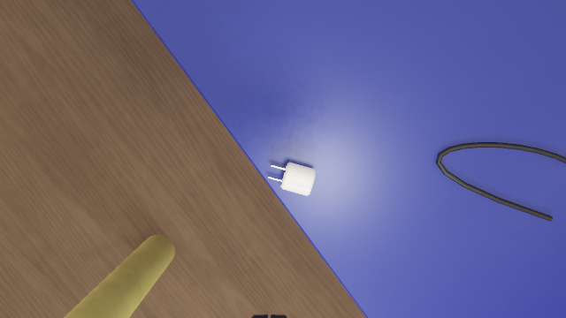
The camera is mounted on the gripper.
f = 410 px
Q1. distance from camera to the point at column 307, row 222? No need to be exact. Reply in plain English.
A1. The depth of the point at column 307, row 222 is 456 millimeters.

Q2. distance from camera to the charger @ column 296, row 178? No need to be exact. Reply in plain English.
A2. The depth of the charger @ column 296, row 178 is 423 millimeters.

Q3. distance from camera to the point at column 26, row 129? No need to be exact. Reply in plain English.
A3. The depth of the point at column 26, row 129 is 1089 millimeters.

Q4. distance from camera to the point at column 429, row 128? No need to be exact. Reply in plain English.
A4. The depth of the point at column 429, row 128 is 442 millimeters.

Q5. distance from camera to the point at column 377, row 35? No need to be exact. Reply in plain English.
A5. The depth of the point at column 377, row 35 is 430 millimeters.

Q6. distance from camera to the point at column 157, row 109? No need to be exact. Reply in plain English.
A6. The depth of the point at column 157, row 109 is 1080 millimeters.

